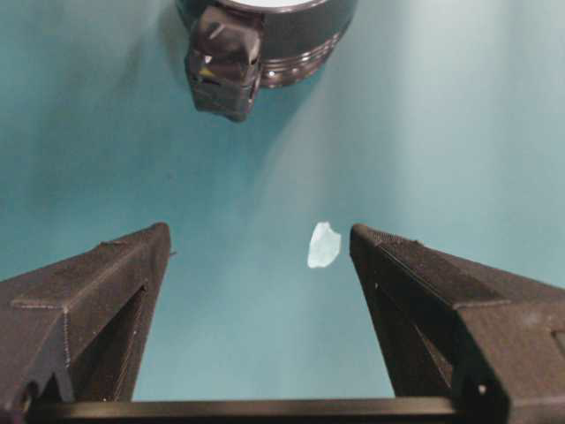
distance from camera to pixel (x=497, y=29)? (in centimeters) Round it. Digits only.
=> 24
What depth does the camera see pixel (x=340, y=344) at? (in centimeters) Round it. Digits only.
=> 22
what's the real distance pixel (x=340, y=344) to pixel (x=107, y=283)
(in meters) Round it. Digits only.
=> 0.13
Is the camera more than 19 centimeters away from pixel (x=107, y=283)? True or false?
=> false
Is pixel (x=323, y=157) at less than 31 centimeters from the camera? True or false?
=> true
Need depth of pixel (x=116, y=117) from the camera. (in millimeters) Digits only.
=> 231
